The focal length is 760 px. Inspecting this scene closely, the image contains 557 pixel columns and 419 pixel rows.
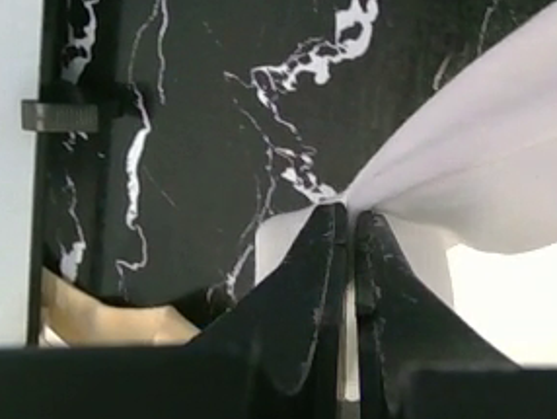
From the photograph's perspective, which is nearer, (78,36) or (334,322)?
(334,322)

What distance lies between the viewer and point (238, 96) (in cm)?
31.3

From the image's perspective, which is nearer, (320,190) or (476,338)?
(476,338)

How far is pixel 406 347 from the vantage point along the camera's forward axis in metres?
0.082

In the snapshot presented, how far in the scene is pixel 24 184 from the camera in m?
0.351

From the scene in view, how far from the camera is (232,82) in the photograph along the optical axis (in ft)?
1.028

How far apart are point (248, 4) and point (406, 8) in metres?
0.068

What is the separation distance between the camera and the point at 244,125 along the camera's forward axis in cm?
31.6

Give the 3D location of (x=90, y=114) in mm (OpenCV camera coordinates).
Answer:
(-79, -41, 330)

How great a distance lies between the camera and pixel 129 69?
0.339 meters

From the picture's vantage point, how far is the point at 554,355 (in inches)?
8.74

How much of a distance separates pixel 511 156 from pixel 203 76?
193mm

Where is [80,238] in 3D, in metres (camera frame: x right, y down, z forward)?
(-0.094, 0.013, 0.381)

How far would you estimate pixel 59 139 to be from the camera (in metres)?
0.372

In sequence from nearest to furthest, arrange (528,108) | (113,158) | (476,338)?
1. (476,338)
2. (528,108)
3. (113,158)

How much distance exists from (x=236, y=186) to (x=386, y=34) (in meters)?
0.094

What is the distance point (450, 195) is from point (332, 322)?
6.6cm

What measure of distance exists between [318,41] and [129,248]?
0.140m

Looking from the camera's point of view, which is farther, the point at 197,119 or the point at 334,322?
the point at 197,119

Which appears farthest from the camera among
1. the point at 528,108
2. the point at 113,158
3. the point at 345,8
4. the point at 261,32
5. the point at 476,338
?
the point at 113,158

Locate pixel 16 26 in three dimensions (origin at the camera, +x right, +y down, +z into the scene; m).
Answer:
(-0.109, -0.077, 0.323)

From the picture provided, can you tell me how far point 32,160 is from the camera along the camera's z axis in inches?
13.72

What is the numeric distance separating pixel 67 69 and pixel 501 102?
25.3 centimetres
